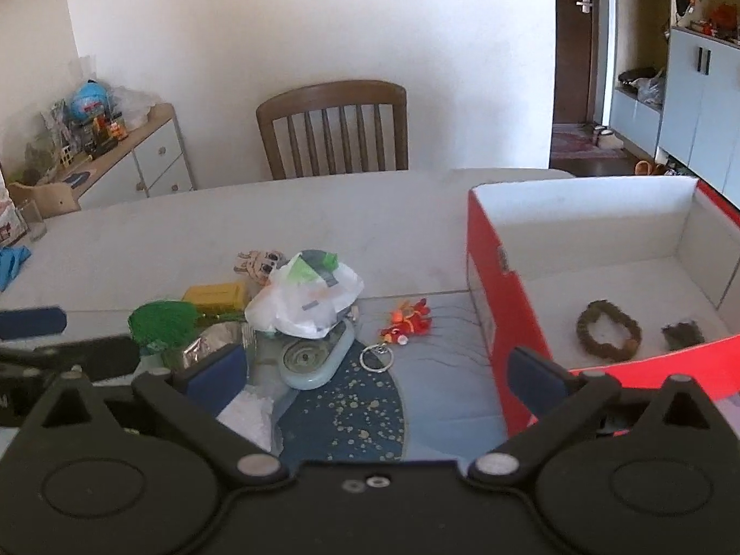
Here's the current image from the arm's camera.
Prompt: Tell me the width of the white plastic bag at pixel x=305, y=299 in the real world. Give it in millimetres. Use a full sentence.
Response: From the image, the width of the white plastic bag at pixel x=305, y=299 is estimated at 68 millimetres.

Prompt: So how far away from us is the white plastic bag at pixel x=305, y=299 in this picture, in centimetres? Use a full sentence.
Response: From the viewpoint of this photo, the white plastic bag at pixel x=305, y=299 is 33.0 centimetres away.

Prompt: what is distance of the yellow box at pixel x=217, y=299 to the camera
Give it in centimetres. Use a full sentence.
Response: The estimated depth of the yellow box at pixel x=217, y=299 from the camera is 37.8 centimetres.

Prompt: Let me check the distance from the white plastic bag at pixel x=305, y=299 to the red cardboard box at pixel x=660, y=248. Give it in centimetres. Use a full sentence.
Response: Measured in 3D, the distance from the white plastic bag at pixel x=305, y=299 to the red cardboard box at pixel x=660, y=248 is 40.1 centimetres.

